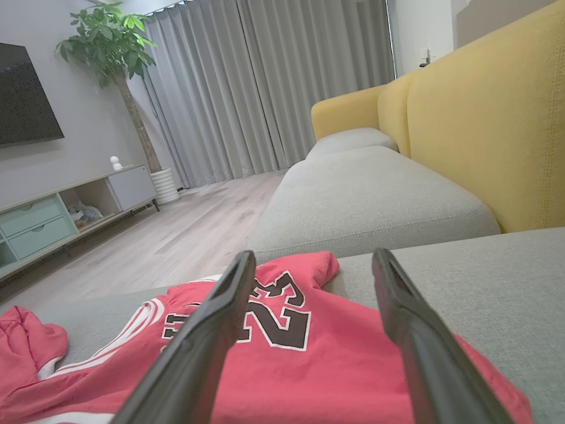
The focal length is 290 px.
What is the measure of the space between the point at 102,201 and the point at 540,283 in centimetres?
298.9

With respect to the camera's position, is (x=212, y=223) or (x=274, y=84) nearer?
(x=212, y=223)

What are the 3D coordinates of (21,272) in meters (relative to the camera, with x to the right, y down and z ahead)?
(-1.911, 0.444, 2.208)

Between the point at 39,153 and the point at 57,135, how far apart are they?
0.20 metres

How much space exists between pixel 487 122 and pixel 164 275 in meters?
1.45

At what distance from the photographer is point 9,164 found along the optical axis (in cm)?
218.7

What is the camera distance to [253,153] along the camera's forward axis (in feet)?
12.56

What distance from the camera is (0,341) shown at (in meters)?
0.35

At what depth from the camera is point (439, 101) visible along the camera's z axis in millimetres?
896

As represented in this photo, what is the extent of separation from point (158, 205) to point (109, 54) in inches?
59.00

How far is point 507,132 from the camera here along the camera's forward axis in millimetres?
516

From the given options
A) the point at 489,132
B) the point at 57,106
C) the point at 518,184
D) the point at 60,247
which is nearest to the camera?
the point at 518,184

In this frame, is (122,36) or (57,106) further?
(122,36)

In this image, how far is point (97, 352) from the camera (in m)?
0.33

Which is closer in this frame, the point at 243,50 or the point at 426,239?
the point at 426,239

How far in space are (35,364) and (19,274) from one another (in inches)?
97.49

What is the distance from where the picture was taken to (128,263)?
1803mm

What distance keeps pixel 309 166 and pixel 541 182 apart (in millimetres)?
866

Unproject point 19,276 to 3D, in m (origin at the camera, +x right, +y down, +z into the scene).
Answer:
(-1.852, 0.455, 2.118)

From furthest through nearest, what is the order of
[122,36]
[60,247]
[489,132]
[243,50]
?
[243,50], [122,36], [60,247], [489,132]

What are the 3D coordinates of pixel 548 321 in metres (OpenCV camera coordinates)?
(0.218, 0.089, 0.207)

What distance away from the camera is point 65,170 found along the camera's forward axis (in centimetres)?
259.0

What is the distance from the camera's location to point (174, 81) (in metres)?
3.73
